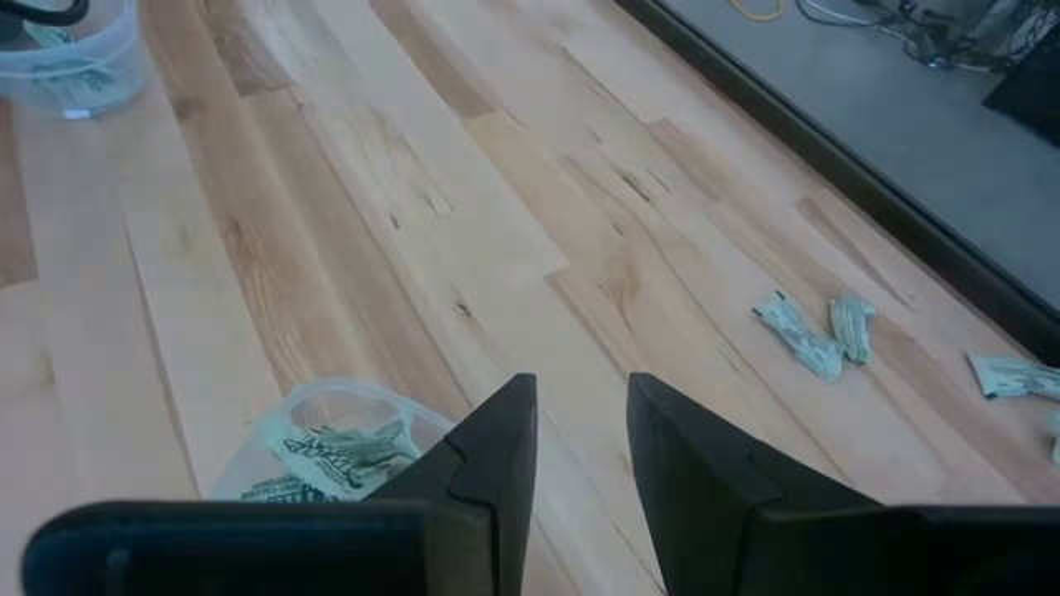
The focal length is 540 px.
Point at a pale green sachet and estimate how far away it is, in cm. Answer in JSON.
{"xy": [819, 353], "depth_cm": 31.2}
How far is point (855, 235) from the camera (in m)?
0.379
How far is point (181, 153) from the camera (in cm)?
34.6
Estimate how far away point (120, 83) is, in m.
0.352
